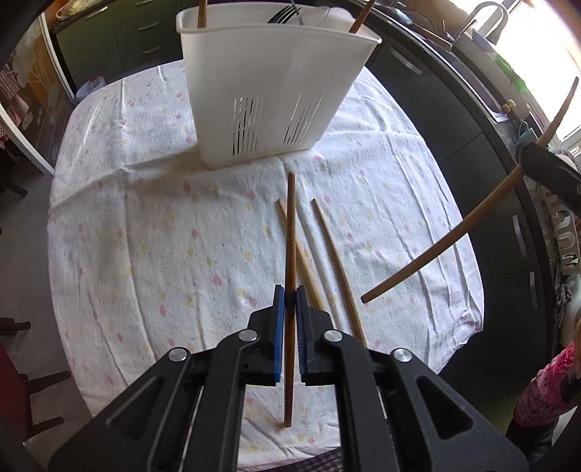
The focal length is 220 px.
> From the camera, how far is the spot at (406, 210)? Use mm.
Around 267mm
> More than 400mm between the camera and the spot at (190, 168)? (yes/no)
No
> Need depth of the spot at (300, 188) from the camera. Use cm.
Around 24cm
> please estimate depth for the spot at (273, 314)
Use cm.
Around 9cm
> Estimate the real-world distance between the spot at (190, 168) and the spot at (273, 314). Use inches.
Around 8in
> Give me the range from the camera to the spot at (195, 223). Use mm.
Around 205mm
